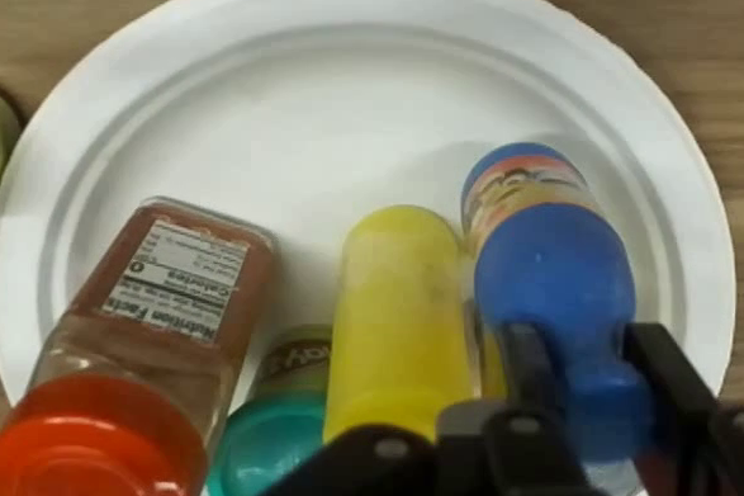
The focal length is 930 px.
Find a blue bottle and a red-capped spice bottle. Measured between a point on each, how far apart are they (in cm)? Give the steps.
Blue bottle: at (545, 244), depth ≈ 18.0 cm
Red-capped spice bottle: at (94, 463), depth ≈ 18.1 cm
Difference in the image plane ≈ 9.7 cm
Depth difference = 18.1 - 18.0 = 0.1 cm
Distance = √(difference in the image plane² + depth difference²) = √(9.7² + 0.1²) = 9.7 cm
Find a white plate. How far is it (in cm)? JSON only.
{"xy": [297, 102], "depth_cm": 25.8}
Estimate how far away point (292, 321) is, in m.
0.29
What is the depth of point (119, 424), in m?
0.18
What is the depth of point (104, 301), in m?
0.22
